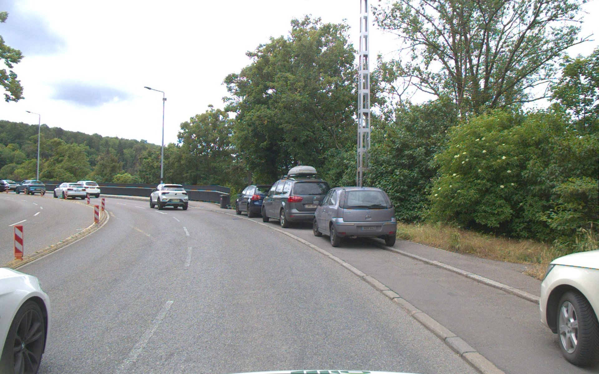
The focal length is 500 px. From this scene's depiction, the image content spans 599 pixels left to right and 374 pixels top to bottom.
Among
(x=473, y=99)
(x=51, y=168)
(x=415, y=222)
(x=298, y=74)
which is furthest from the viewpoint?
(x=51, y=168)

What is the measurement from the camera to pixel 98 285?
7843 millimetres

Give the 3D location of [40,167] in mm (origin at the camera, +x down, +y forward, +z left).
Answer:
(-2221, 70590, 37021)

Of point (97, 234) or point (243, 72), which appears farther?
point (243, 72)

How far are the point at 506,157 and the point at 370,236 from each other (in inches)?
145

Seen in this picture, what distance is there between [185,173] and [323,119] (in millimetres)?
31332

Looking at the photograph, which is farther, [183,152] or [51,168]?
[51,168]

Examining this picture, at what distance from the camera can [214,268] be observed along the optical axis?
375 inches

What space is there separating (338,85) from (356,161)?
15.7 ft

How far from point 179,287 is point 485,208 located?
7.84 m

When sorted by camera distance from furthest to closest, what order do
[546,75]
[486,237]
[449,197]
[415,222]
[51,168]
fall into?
[51,168] → [546,75] → [415,222] → [449,197] → [486,237]

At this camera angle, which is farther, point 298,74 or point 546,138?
point 298,74

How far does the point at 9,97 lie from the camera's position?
29.2 metres

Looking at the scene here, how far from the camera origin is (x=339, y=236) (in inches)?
482

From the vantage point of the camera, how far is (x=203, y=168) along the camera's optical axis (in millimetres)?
50250

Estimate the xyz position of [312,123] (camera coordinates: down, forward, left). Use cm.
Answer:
(-245, 2146, -32)

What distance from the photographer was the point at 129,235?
15.7 metres

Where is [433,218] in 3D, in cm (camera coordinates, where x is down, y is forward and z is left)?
(94, 1427, -366)

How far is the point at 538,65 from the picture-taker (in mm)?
21189

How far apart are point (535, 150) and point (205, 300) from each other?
910 cm

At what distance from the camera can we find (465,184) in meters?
12.5

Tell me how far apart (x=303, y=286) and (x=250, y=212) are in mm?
16306

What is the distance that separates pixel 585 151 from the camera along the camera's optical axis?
11019 mm
